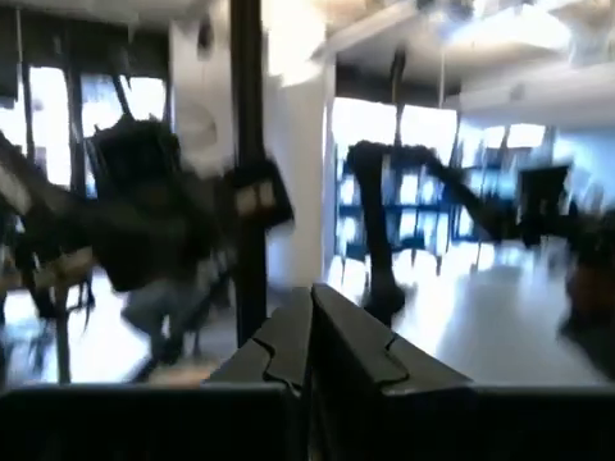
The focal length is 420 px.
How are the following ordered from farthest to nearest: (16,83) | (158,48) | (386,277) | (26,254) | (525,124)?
(525,124) > (158,48) > (16,83) > (386,277) > (26,254)

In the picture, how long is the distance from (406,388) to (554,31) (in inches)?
192.54

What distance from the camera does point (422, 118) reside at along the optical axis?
4690 millimetres

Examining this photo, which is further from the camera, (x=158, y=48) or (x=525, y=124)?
(x=525, y=124)

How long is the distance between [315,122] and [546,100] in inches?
91.36

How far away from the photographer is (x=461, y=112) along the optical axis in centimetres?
465.2

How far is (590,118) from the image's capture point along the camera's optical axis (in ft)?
13.633

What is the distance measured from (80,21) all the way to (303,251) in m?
3.018

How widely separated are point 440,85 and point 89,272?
5006 millimetres

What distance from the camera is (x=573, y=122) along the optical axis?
422.3cm

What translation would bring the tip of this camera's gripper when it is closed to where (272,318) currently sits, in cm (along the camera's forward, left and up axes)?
(-2.6, 0.8, 0.2)

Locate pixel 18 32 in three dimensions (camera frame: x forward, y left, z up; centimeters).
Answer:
(341.7, 253.0, 173.7)

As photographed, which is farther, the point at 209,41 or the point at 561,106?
the point at 561,106

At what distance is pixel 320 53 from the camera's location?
4.104 metres

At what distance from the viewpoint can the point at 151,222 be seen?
0.247 m

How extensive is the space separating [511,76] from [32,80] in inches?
181.18

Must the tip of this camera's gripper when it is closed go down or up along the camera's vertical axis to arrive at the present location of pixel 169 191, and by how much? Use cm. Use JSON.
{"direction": "up", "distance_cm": 4.7}

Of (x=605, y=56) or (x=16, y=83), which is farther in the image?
(x=605, y=56)

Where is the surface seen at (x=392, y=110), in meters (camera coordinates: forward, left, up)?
(4.642, -0.923, 1.313)

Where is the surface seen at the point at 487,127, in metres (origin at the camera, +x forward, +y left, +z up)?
(4.566, -1.903, 1.097)

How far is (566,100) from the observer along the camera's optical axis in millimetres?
4238

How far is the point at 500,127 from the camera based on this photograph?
14.831 ft

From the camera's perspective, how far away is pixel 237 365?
64 millimetres

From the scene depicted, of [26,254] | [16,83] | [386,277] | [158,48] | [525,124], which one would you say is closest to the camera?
[26,254]

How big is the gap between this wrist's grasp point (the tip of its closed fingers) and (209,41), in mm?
4107

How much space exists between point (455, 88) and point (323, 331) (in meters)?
5.092

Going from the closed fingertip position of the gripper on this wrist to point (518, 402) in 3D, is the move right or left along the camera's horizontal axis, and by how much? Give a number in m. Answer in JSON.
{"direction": "right", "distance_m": 0.016}
